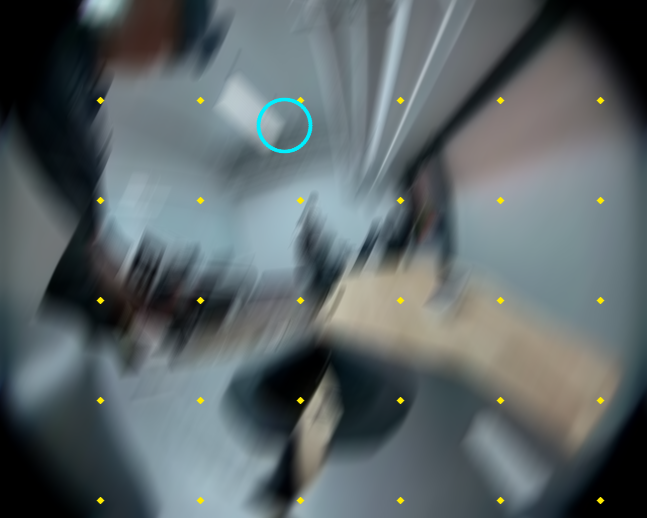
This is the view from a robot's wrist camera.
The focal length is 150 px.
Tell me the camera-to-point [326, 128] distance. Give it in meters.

2.54

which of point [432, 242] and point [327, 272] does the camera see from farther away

point [327, 272]

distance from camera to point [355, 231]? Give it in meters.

3.23

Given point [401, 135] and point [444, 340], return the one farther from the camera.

point [401, 135]

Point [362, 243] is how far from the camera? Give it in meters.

3.25

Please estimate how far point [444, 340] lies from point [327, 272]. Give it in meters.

2.51

